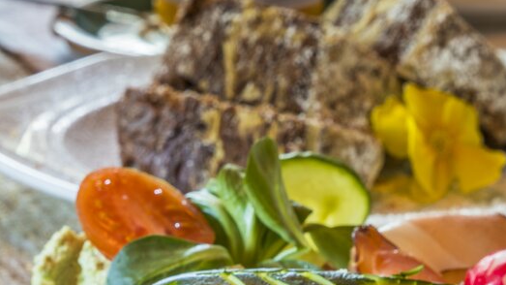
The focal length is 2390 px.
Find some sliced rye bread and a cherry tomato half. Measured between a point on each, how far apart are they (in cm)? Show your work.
Sliced rye bread: pixel (223, 135), depth ≈ 84.0 cm
Cherry tomato half: pixel (135, 209), depth ≈ 68.4 cm
Offset in the image plane ≈ 4.4 cm
Depth offset = 84.0 - 68.4 = 15.6 cm
Distance = sqrt(offset in the image plane^2 + depth offset^2) = sqrt(4.4^2 + 15.6^2) = 16.2 cm
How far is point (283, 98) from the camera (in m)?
0.875
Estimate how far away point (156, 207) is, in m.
0.684
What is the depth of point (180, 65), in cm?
89.4
